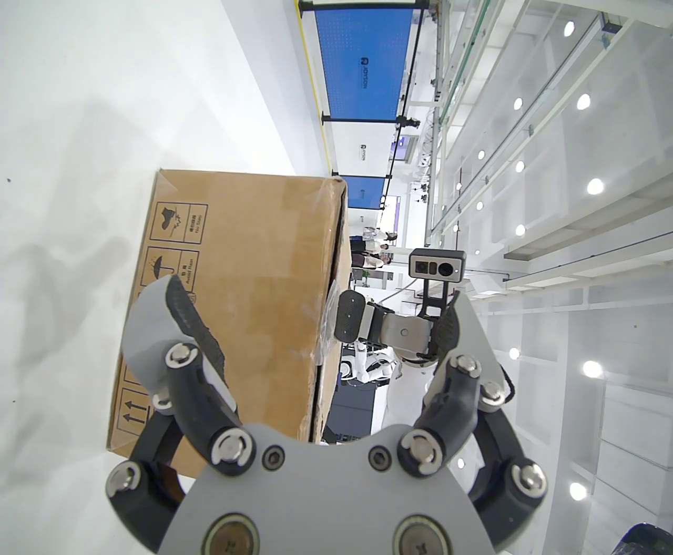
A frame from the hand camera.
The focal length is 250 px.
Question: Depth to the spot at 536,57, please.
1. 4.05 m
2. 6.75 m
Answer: 1.

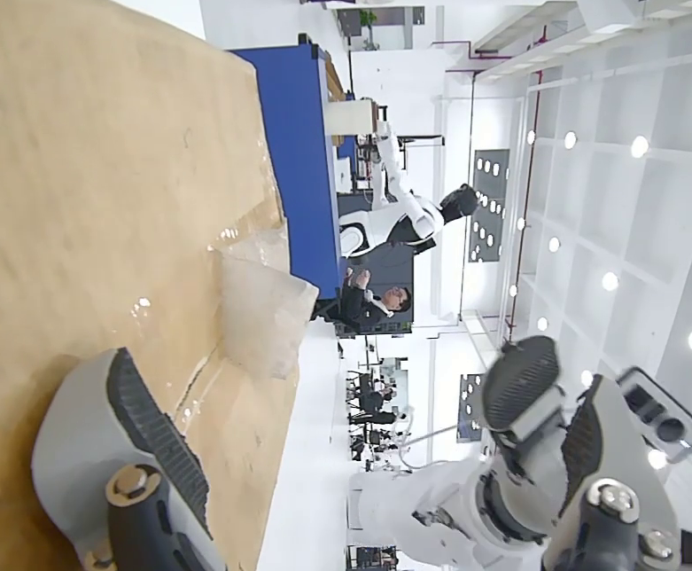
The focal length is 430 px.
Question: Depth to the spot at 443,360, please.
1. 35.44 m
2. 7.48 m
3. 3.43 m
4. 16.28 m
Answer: 2.

